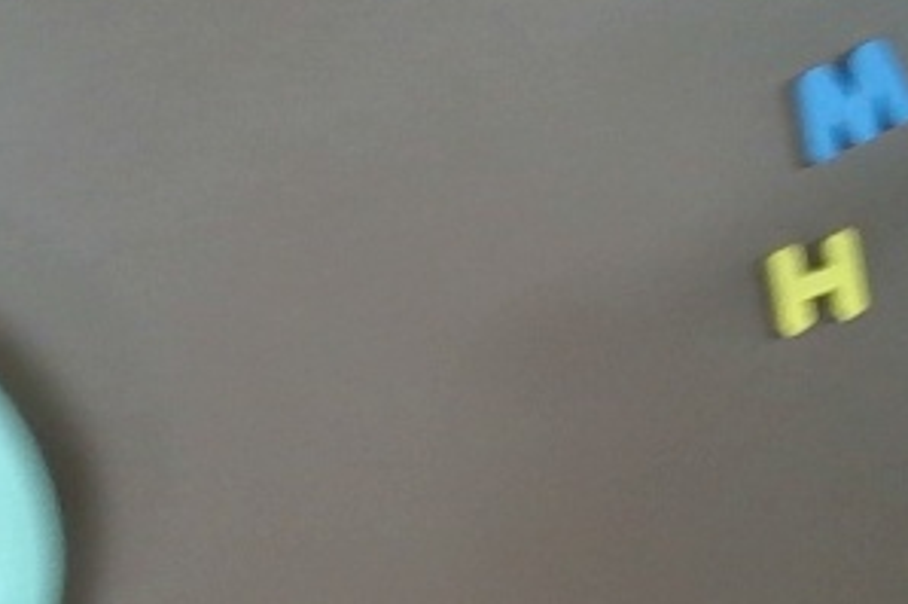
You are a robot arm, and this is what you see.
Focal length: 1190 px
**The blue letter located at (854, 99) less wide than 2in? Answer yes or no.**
yes

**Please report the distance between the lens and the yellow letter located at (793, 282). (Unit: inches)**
16.8in

